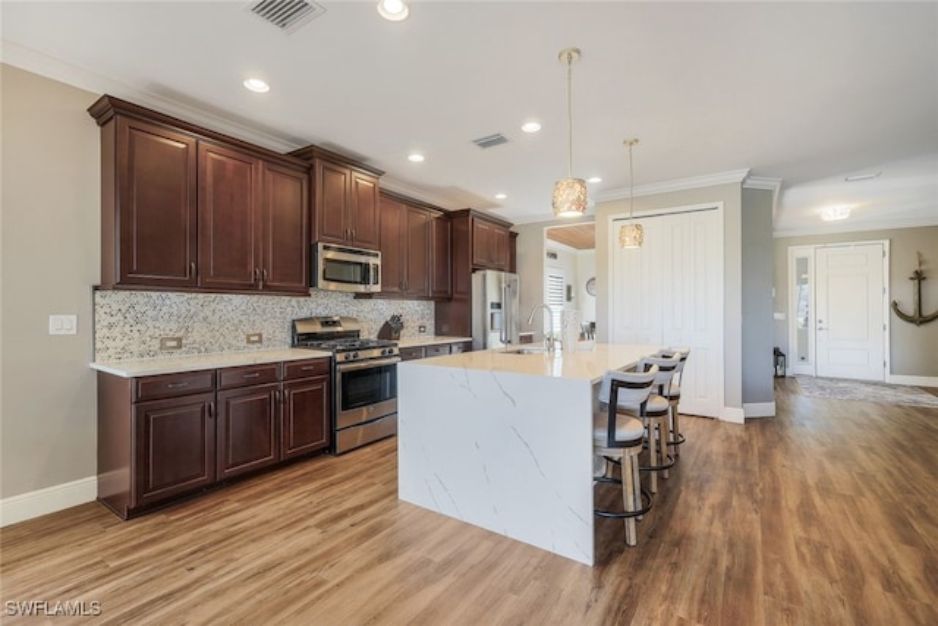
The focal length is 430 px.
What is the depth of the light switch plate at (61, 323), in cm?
263.0
